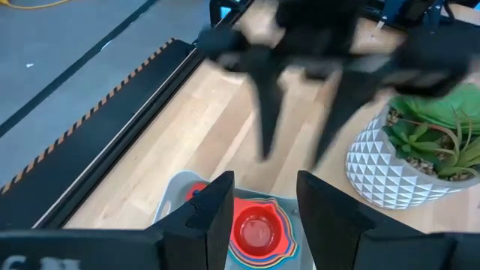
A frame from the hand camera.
Relative to the green plant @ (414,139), does the gripper go away from or toward it when sliding slightly right in the camera's view? Return JSON.
Answer:
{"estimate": "toward"}
Which side, left or right, should the arm veer to avoid clipping the green plant? Return JSON.
Answer:
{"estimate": "left"}
